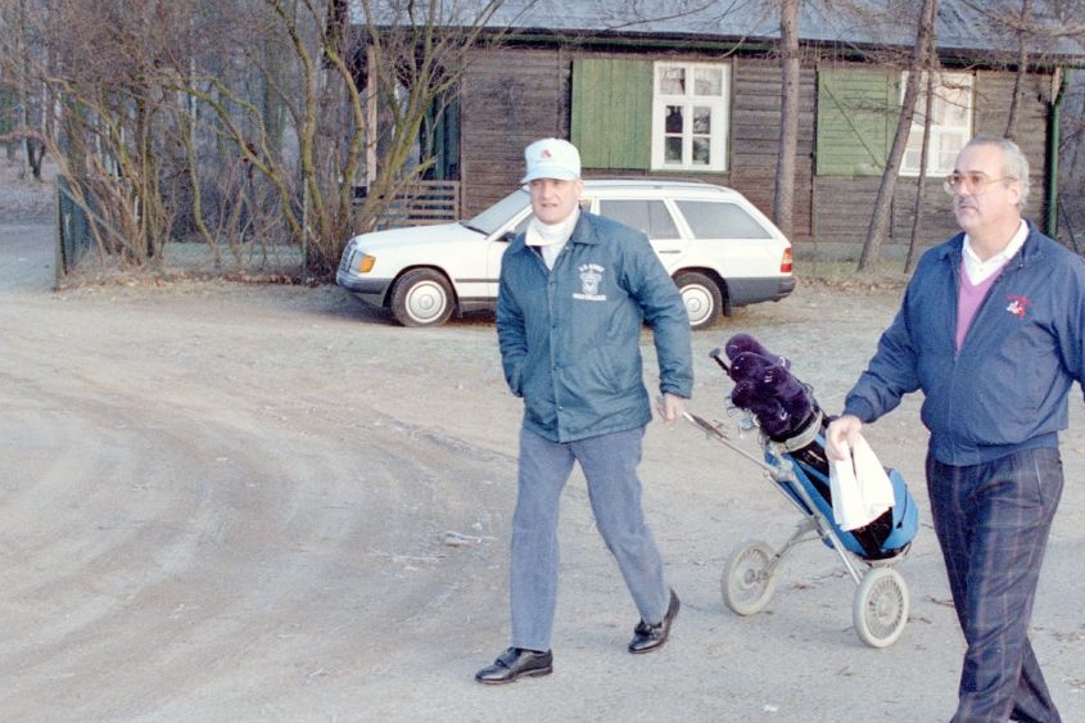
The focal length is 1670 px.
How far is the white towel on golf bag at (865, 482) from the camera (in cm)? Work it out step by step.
Edge pixels: (832, 443), (867, 526)
Actual span ≈ 30.9 cm
Span in the image = √((867 − 832)² + (526 − 443)²) = 90 px
Distance = focal length × actual span / span in the image = 1670 × 30.9 / 90 = 573.4 cm
